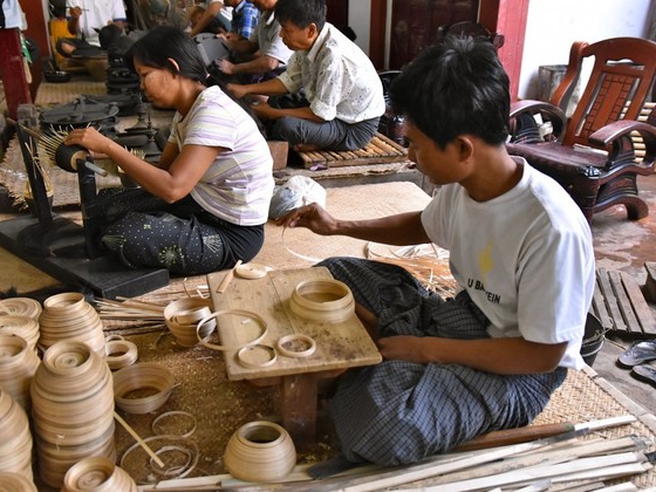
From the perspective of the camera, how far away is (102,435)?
1825 millimetres

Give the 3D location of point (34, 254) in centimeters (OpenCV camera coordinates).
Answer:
(-141, 4, 307)

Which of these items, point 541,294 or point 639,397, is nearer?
point 541,294

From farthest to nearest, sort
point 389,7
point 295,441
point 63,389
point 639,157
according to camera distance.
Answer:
point 389,7
point 639,157
point 295,441
point 63,389

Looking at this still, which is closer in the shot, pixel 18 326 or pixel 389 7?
pixel 18 326

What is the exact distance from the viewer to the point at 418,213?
92.5 inches

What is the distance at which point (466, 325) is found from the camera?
2047 millimetres

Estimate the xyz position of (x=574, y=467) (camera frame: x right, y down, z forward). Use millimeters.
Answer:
(751, 676, 1941)

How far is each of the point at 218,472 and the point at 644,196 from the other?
5.01 metres

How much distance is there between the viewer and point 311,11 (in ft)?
13.7

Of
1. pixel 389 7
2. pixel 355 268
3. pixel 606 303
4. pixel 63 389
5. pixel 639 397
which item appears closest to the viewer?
pixel 63 389

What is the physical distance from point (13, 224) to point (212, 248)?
1.23 meters

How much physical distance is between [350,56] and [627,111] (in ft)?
7.22

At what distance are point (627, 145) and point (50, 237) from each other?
12.9ft

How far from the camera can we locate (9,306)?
228 centimetres

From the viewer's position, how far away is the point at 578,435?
209 cm

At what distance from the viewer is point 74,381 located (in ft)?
5.63

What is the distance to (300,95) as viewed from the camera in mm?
5027

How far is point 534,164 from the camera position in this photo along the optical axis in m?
4.70

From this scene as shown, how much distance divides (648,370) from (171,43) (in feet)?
8.98

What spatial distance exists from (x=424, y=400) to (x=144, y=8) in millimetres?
9053

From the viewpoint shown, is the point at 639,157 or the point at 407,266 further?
the point at 639,157

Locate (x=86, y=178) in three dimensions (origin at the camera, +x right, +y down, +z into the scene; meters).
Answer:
(-1.04, -0.29, 2.74)
